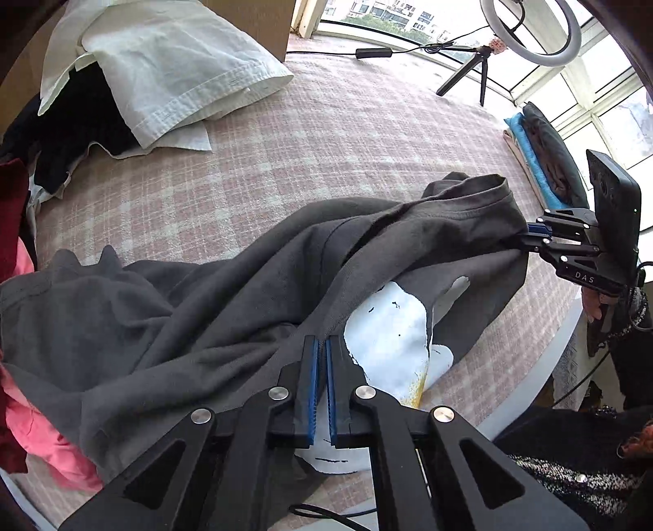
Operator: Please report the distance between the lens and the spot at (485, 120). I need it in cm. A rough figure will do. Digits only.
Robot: 40
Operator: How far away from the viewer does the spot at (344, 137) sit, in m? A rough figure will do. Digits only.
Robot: 0.25
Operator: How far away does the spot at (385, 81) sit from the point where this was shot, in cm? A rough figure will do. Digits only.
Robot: 31
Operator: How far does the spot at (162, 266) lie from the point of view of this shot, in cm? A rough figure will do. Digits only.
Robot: 16
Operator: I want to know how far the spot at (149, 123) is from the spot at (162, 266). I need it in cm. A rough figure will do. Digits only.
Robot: 13
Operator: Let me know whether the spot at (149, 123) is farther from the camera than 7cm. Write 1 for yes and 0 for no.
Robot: 1
